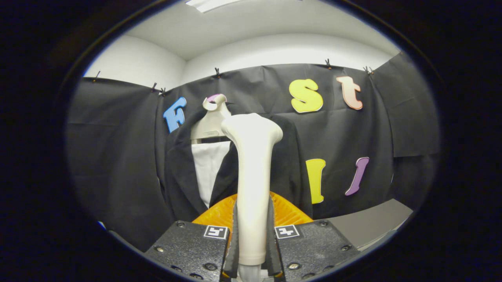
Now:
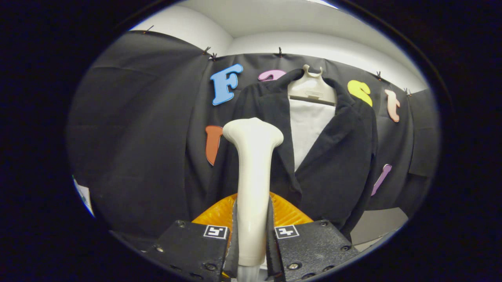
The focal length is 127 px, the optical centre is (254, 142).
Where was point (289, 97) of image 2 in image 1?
[194, 141]
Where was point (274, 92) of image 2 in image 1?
[176, 144]
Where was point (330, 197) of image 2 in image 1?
hidden
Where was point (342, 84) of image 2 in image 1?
[281, 89]
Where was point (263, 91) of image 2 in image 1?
[172, 143]
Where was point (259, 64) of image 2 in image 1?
[200, 91]
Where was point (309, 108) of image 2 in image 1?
[206, 151]
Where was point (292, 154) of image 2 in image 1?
[199, 196]
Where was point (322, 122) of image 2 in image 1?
[218, 162]
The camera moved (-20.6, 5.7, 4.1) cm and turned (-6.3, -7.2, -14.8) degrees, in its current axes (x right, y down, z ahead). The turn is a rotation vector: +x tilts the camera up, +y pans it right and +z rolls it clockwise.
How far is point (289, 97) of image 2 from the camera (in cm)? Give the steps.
Same point in image 1: (194, 141)
Lens distortion: too large to triangulate
Depth by eye ≈ 28.9 cm
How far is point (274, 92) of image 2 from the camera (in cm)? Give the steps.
Same point in image 1: (176, 144)
Lens distortion: too large to triangulate
Depth by eye ≈ 27.3 cm
